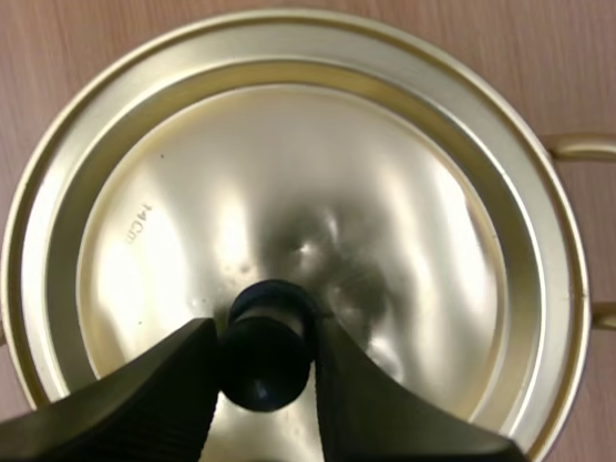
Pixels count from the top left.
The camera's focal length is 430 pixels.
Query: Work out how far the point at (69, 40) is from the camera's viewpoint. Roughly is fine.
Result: 7 in, roughly.
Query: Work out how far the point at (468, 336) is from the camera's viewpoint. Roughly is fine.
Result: 6 in, roughly.
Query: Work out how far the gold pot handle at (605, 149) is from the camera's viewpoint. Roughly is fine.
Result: 6 in, roughly.
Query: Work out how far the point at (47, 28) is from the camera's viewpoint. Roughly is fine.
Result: 7 in, roughly.
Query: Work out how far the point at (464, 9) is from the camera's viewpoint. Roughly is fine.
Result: 6 in, roughly.
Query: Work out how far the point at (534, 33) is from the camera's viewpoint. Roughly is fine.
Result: 6 in, roughly.
